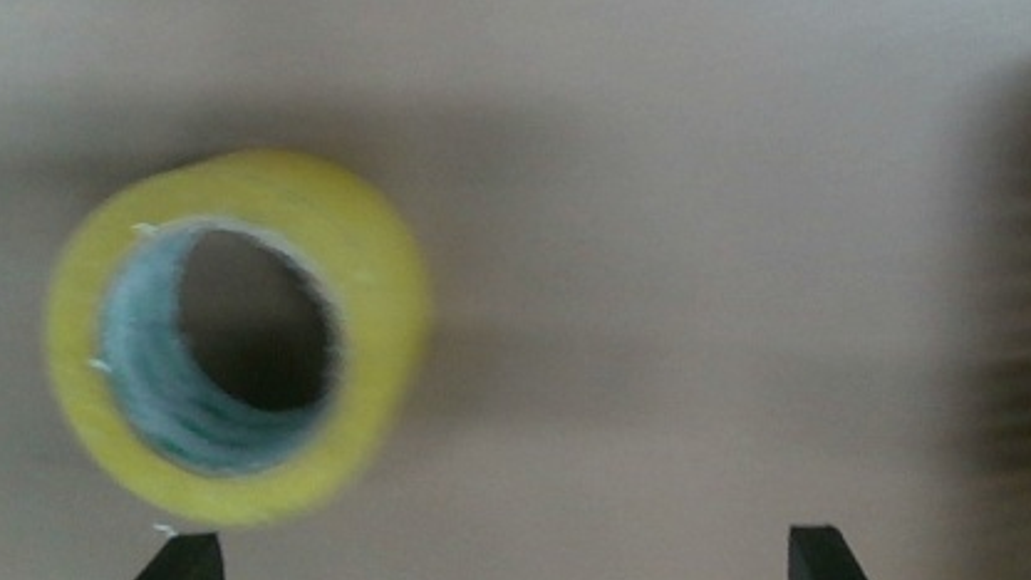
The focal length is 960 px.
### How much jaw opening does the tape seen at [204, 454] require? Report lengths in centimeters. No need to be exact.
For the tape seen at [204, 454], the width is 11 centimeters.

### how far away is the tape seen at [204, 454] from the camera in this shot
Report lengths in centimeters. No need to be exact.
The depth of the tape seen at [204, 454] is 30 centimeters.

